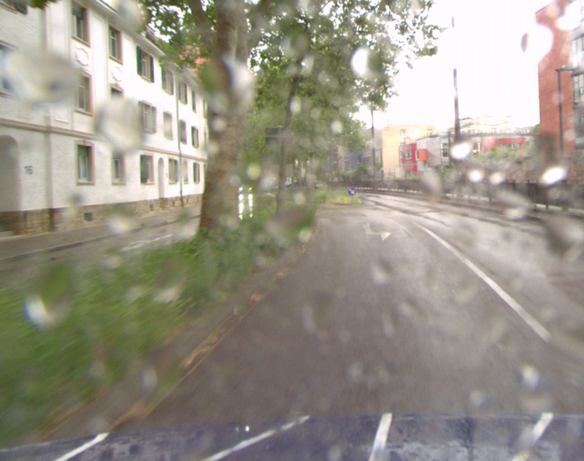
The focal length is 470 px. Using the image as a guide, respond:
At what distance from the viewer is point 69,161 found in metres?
20.5

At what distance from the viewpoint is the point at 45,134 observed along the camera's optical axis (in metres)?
19.2

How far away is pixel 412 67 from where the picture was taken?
1530 centimetres

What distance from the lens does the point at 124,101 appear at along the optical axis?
25039mm

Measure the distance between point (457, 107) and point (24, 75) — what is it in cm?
1905

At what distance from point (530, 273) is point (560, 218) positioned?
7.12 meters

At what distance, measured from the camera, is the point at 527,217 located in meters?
14.4

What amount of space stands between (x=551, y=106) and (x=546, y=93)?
1750mm

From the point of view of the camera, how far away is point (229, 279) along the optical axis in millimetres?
6860

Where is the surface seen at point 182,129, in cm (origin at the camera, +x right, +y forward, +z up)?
(-734, 3569, 732)

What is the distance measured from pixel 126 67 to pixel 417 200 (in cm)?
1841

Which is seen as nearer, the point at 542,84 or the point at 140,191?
the point at 140,191

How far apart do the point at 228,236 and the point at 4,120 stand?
12.4 metres

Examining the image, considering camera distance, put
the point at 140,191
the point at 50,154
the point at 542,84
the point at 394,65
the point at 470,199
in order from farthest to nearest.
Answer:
1. the point at 542,84
2. the point at 140,191
3. the point at 470,199
4. the point at 50,154
5. the point at 394,65

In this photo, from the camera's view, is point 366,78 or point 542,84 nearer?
point 366,78

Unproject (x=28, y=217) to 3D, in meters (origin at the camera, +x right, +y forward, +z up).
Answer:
(-8.58, 18.42, 0.57)

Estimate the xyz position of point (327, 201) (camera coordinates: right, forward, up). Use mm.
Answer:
(2974, 35195, 2190)

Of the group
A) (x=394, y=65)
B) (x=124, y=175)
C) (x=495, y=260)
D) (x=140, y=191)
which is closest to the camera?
(x=495, y=260)

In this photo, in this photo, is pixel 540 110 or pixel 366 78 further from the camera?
pixel 540 110

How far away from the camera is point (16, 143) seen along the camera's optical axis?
701 inches

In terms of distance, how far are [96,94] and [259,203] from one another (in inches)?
615

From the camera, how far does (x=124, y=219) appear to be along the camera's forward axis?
2519 cm

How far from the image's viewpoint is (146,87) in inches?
1122
